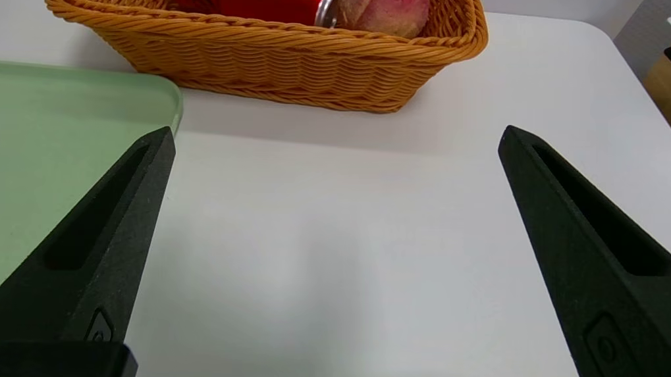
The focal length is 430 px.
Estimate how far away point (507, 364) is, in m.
0.232
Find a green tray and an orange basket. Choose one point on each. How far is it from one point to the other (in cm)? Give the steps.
Green tray: pixel (3, 135), depth: about 31.6 cm
Orange basket: pixel (340, 69), depth: about 30.3 cm
Difference in the image plane: about 25.3 cm
Depth difference = 31.6 - 30.3 = 1.3 cm
Straight-line distance = sqrt(difference in the image plane^2 + depth difference^2) = sqrt(25.3^2 + 1.3^2) = 25.3 cm
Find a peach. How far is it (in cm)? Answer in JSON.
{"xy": [384, 3], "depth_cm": 32.6}
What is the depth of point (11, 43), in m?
0.391
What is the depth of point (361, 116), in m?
0.357
